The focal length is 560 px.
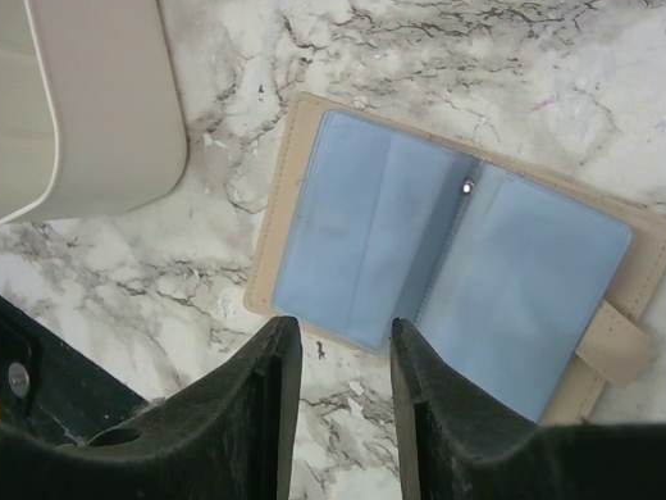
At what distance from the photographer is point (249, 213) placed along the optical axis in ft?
0.986

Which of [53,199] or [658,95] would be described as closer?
[658,95]

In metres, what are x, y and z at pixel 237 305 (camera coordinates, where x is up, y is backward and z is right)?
(-0.031, -0.312, -0.053)

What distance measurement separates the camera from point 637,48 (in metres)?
0.188

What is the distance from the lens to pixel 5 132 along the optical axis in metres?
0.329

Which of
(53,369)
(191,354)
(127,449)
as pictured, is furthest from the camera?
(53,369)

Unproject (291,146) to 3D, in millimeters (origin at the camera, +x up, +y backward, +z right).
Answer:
(51, -279, -20)

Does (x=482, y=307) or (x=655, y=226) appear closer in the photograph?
(x=655, y=226)

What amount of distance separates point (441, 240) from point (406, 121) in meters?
0.056

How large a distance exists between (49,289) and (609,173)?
390mm

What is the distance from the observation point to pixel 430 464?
63mm

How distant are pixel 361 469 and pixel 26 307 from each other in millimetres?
315

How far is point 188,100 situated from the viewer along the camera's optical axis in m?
0.319

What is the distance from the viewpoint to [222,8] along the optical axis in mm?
298

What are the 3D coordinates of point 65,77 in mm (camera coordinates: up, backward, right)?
(78, -260, -121)

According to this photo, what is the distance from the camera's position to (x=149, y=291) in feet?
1.166

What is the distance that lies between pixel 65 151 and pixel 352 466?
0.658ft

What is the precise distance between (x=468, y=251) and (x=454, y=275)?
1.1 cm

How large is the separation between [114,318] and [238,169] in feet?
0.501

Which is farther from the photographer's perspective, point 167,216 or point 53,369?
point 53,369

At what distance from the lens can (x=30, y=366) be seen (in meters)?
0.438

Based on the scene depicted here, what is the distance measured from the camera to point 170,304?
0.345 meters

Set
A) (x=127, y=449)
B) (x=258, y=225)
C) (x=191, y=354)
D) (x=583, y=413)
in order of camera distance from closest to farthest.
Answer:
(x=127, y=449), (x=583, y=413), (x=258, y=225), (x=191, y=354)
